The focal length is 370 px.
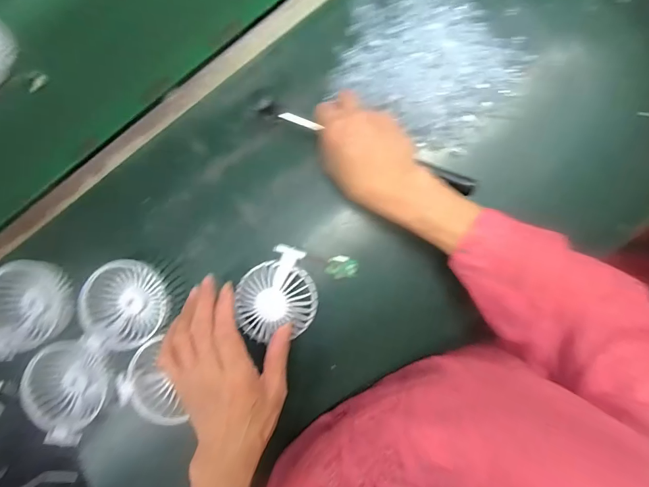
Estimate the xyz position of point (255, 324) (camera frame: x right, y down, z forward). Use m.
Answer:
(-0.072, 0.083, 0.380)

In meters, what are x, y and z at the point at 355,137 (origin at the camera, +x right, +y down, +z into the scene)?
(0.028, -0.096, 0.331)

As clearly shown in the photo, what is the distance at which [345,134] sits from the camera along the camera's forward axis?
331 millimetres

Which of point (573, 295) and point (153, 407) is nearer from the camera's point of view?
point (573, 295)

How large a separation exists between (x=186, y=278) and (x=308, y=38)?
0.302 metres

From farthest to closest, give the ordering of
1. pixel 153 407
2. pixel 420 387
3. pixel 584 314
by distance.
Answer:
pixel 153 407 > pixel 420 387 > pixel 584 314

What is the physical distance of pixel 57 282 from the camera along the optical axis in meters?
0.416

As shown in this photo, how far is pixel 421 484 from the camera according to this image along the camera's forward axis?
0.817ft

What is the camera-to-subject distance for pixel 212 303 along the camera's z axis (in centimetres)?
33.6

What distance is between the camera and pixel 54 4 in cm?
48.5

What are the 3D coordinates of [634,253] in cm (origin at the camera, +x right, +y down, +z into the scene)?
(80.5, 2.6, 95.2)

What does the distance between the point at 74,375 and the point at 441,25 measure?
55.1cm

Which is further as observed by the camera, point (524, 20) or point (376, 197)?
point (524, 20)

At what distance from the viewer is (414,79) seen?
0.392 meters

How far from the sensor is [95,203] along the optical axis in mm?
417

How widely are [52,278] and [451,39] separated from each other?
0.512 metres

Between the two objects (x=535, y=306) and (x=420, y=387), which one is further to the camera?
(x=420, y=387)

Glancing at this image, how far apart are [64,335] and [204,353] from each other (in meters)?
0.203

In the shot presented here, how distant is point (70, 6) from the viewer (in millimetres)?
505

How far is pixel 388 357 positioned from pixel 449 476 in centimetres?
16.5

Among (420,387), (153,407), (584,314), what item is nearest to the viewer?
(584,314)

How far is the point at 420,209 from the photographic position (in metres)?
0.328

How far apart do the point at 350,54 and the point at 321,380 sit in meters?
0.360
